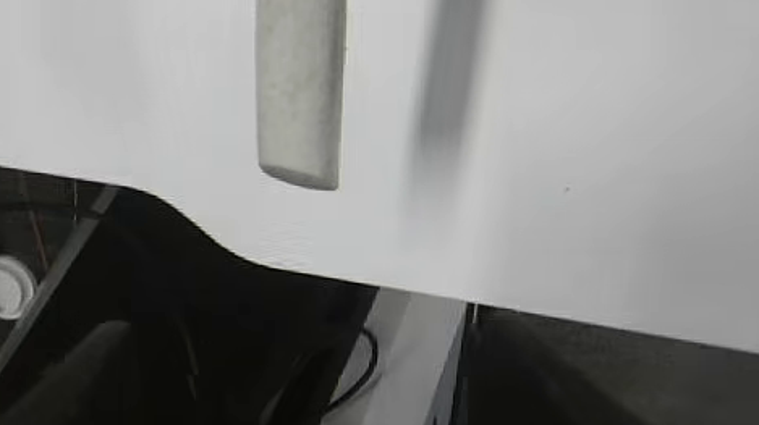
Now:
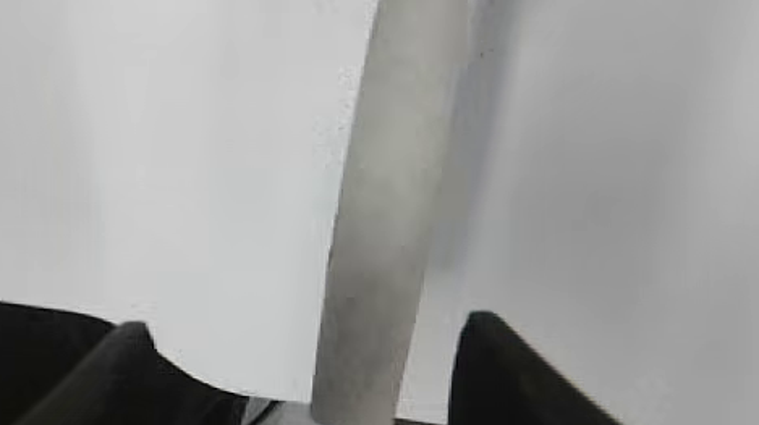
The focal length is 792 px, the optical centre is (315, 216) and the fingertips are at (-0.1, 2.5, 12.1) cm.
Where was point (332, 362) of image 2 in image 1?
[263, 91]
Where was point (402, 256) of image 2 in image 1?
out of view
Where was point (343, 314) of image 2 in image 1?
[263, 41]
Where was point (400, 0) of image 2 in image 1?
out of view
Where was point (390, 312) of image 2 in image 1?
[301, 31]
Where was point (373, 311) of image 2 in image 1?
[285, 30]
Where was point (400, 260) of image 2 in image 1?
out of view
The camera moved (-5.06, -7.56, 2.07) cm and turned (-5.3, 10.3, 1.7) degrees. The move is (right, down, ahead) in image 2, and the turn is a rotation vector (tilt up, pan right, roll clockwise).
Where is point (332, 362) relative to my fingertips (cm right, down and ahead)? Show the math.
In image 1: (263, 91)
Lens distortion: small
With the camera's turn undone = (263, 91) rotated by (5.3, -10.3, -1.7) degrees = (109, 13)
Parallax in y = 13 - 362 = -349 px
Pixels from centre = 13 - 216 = -203 px
Depth = (focal length · move down - pixels from centre · move ahead) / parallax = (792 · (-7.56) - (-203) · 2.07) / (-349) = (-5987.52 - (-420.21)) / (-349) = -5567.31 / (-349) = 16.0 cm
Right of the camera = (x - centre x) · depth / focal length = (332 - 315) · 16.0 / 792 = 0.3 cm
Down from the camera = (y - centre y) · depth / focal length = (362 - 216) · 16.0 / 792 = 2.9 cm
From the fingertips = (right, down, depth) - fingertips = (0.3, 2.9, 16.0) - (-0.1, 2.5, 12.1) = (0.4, 0.4, 3.9) cm
If I closed now, would that point be between the fingertips? no
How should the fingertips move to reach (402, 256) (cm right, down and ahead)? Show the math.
In image 1: out of view, so can't triangulate
Estimated depth ≈ 14.4 cm
Right of the camera = (x - centre x) · depth / focal length = (402 - 315) · 14.4 / 792 = 1.6 cm
Down from the camera = (y - centre y) · depth / focal length = (256 - 216) · 14.4 / 792 = 0.7 cm
From the fingertips = (right, down, depth) - fingertips = (1.6, 0.7, 14.4) - (-0.1, 2.5, 12.1) = (1.7, -1.8, 2.3) cm
If I closed now, would that point be between the fingertips? no
